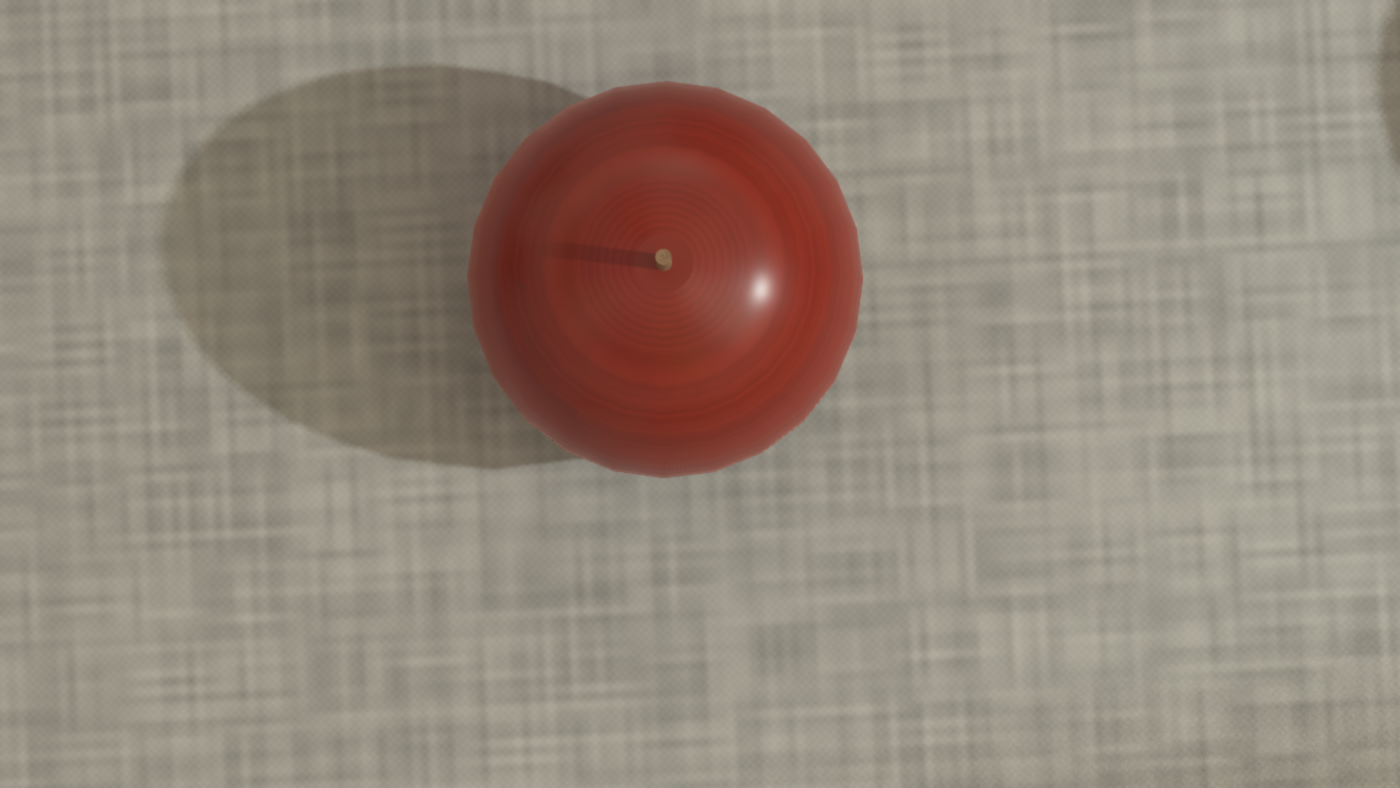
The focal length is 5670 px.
distance from camera to point (x=819, y=322)? Reply in plain English.
Answer: 90.2 cm, roughly.
Compute the norm of the vector from point (x=1118, y=683) to point (x=578, y=205). Reply in plain English.
Answer: About 12.9 cm apart.
What's the distance to point (x=1118, y=683) from the camera position? Reply in plain English.
Answer: Maybe 94.6 cm.
Let me know the depth of point (x=389, y=740). Reply in plain English.
Answer: 94.5 cm or so.
please estimate depth for point (x=694, y=220)
Reply in plain English.
Answer: Estimated at 89.3 cm.
Tell me the distance from the viewpoint to point (x=1159, y=674). Reply in plain English.
Answer: The depth is 94.6 cm.
If I'm looking through this camera, how far away is point (x=33, y=36)? Reply in plain English.
Answer: Approximately 95.3 cm.
